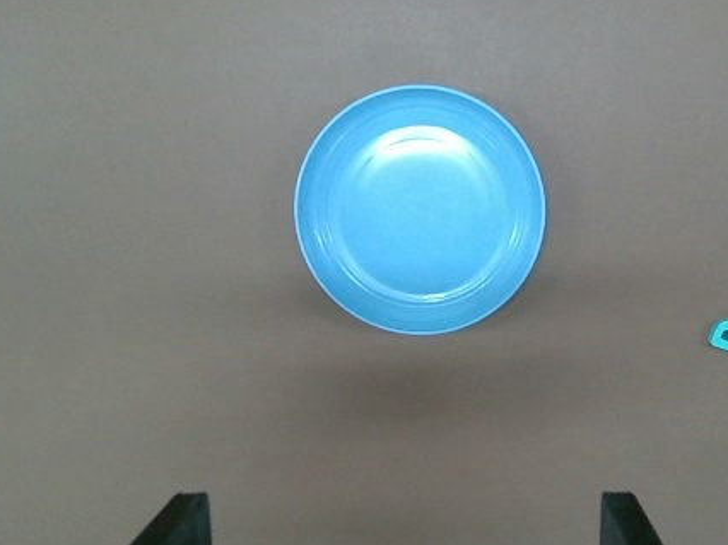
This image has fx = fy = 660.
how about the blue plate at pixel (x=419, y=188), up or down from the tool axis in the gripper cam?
Up
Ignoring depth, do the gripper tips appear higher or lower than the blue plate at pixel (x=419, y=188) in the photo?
Lower
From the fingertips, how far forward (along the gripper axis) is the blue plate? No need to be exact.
Roughly 39 centimetres
